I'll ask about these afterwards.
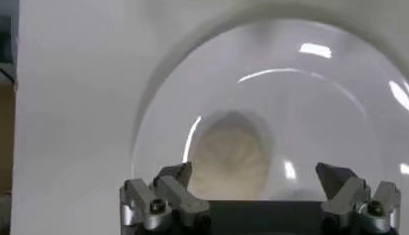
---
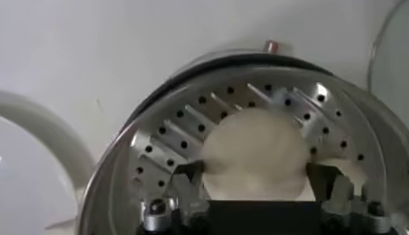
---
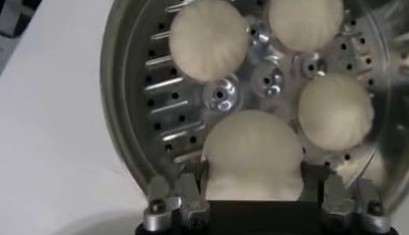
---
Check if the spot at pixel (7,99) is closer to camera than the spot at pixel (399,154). nope
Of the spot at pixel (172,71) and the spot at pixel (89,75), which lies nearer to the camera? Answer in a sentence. In this photo, of the spot at pixel (172,71) and the spot at pixel (89,75), the one closer to the camera is the spot at pixel (172,71).
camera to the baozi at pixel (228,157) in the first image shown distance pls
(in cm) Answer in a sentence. The depth of the baozi at pixel (228,157) in the first image shown is 35.2 cm.
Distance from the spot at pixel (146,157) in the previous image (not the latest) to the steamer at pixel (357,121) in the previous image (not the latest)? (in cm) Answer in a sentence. Measured point to point, the steamer at pixel (357,121) in the previous image (not the latest) and the spot at pixel (146,157) in the previous image (not the latest) are 21.0 cm apart.
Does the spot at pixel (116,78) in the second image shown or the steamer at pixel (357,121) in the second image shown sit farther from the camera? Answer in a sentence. Checking the spot at pixel (116,78) in the second image shown against the steamer at pixel (357,121) in the second image shown, the farther from the camera turns out to be the spot at pixel (116,78) in the second image shown.
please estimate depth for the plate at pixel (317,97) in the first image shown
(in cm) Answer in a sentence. Looking through the camera, the plate at pixel (317,97) in the first image shown is about 34.6 cm away.
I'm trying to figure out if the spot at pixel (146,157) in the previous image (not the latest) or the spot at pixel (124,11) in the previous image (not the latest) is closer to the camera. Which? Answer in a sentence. Of the spot at pixel (146,157) in the previous image (not the latest) and the spot at pixel (124,11) in the previous image (not the latest), the shallower in depth is the spot at pixel (146,157) in the previous image (not the latest).
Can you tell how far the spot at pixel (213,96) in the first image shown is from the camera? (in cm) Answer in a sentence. The spot at pixel (213,96) in the first image shown sits 34.8 cm from the camera.
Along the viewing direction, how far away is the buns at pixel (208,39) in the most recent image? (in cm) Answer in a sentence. The distance from the camera to the buns at pixel (208,39) in the most recent image is 29.4 cm.
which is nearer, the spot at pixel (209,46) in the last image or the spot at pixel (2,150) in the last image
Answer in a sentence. Between the spot at pixel (209,46) in the last image and the spot at pixel (2,150) in the last image, the lens is nearest to the spot at pixel (209,46) in the last image.
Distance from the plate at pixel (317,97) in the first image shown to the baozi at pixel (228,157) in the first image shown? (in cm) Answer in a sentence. Taking depth into account, the baozi at pixel (228,157) in the first image shown and the plate at pixel (317,97) in the first image shown are 11.3 cm apart.
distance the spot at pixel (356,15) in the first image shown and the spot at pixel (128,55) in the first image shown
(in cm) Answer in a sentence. The distance separating the spot at pixel (356,15) in the first image shown and the spot at pixel (128,55) in the first image shown is roughly 25.0 cm.
